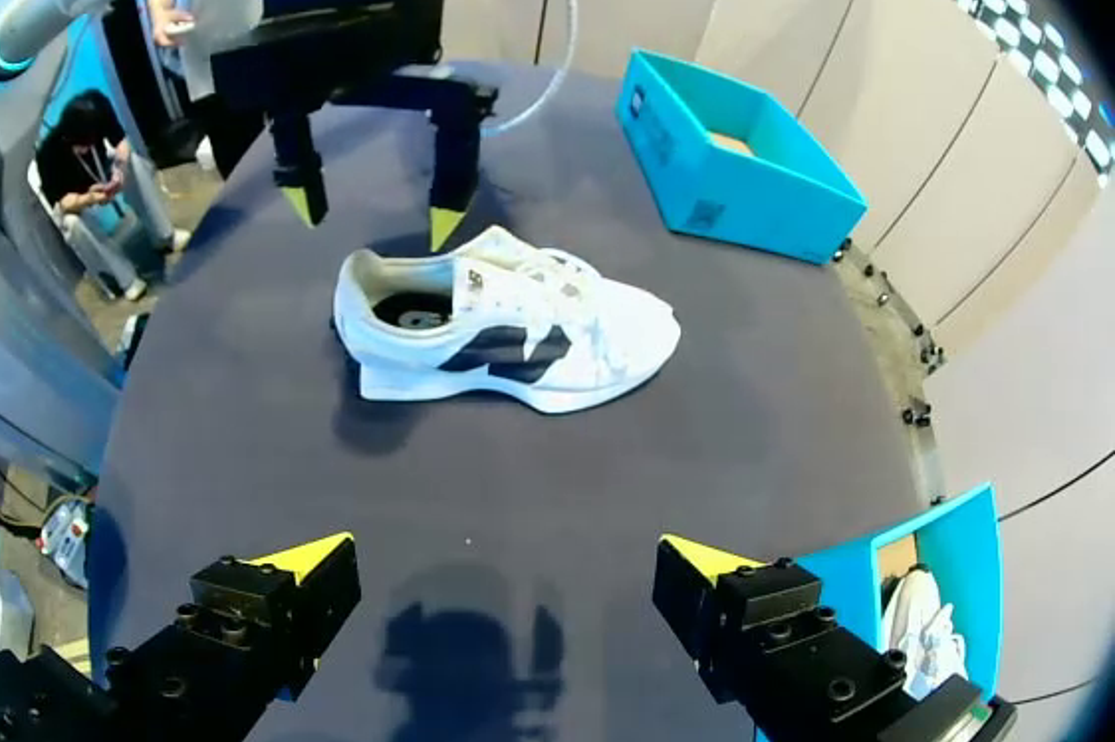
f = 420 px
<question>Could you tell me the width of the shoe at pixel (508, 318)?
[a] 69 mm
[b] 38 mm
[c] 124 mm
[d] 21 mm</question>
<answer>[c] 124 mm</answer>
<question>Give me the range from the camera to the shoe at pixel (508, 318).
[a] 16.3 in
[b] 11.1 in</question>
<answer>[b] 11.1 in</answer>
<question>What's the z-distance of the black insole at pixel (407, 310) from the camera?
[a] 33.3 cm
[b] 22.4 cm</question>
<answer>[a] 33.3 cm</answer>
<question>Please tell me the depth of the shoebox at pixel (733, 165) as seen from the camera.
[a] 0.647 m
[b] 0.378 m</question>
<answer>[b] 0.378 m</answer>
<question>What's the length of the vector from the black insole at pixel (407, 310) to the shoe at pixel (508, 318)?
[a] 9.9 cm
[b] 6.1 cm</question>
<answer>[a] 9.9 cm</answer>
